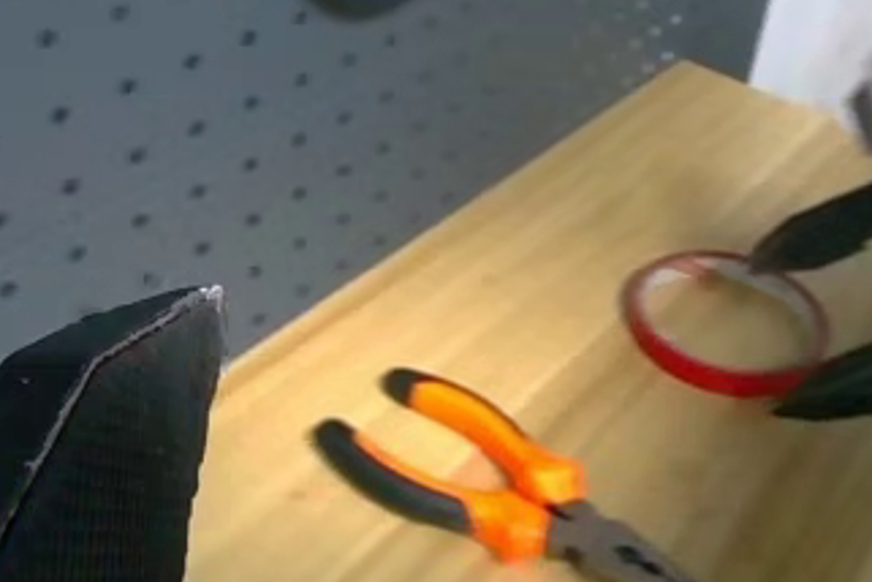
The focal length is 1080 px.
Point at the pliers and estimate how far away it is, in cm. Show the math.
Pixel: (536, 518)
Edge pixels: (516, 559), (561, 457)
Span in pixels = sqrt((561 - 516)^2 + (559 - 457)^2) = 111 px
True span ≈ 4.0 cm
Distance from the camera = focal length * true span / span in pixels = 1080 * 4.0 / 111 = 38.9 cm
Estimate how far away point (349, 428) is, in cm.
39.2
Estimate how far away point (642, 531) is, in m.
0.39
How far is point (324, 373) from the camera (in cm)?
42.9
